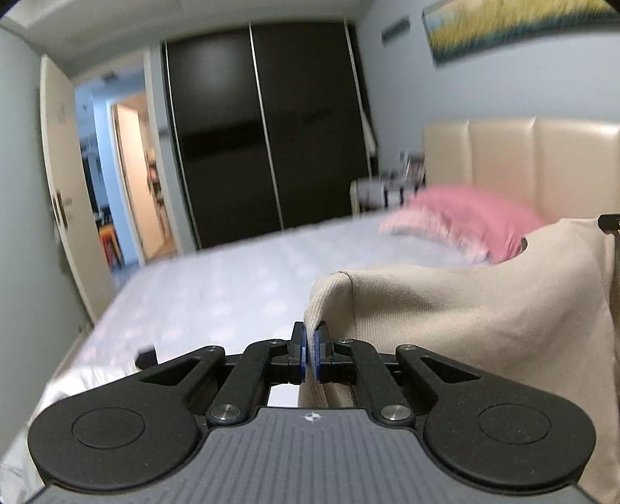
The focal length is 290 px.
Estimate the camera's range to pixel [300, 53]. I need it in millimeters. 1755 millimeters.
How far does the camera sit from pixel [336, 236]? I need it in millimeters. Maybe 1309 millimeters.
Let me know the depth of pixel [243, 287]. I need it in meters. Maybe 0.931 meters.
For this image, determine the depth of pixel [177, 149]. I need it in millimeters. 1729 millimeters.
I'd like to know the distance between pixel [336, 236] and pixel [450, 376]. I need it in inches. 48.9 inches
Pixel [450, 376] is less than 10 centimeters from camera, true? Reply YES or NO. YES
